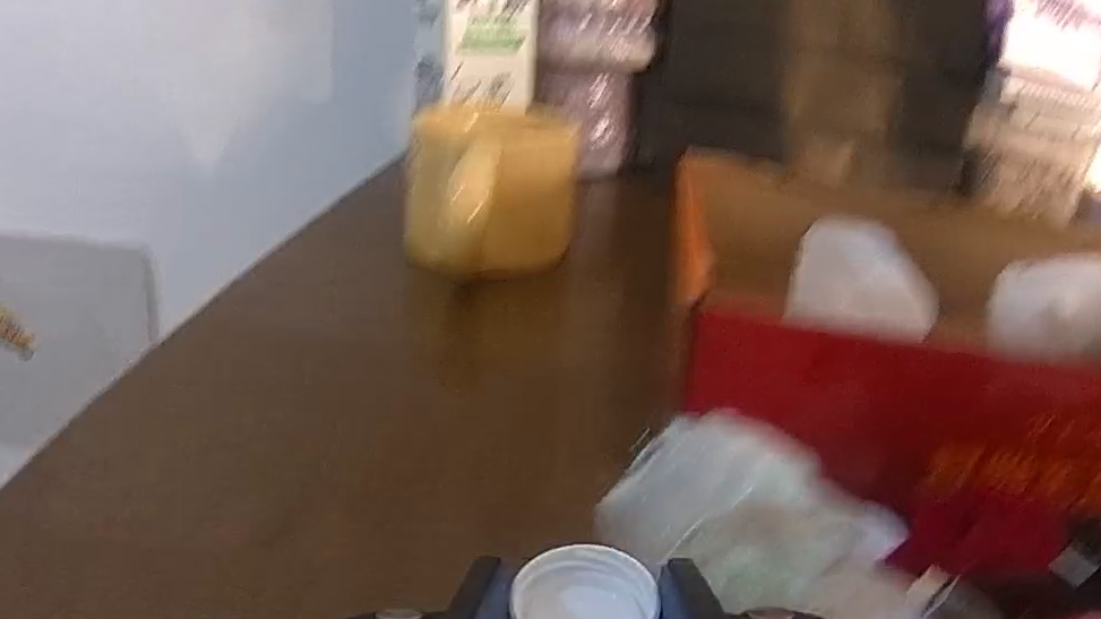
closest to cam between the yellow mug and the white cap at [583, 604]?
white cap

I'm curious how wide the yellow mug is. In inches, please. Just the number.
3.7

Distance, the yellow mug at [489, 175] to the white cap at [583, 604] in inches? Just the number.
12.3

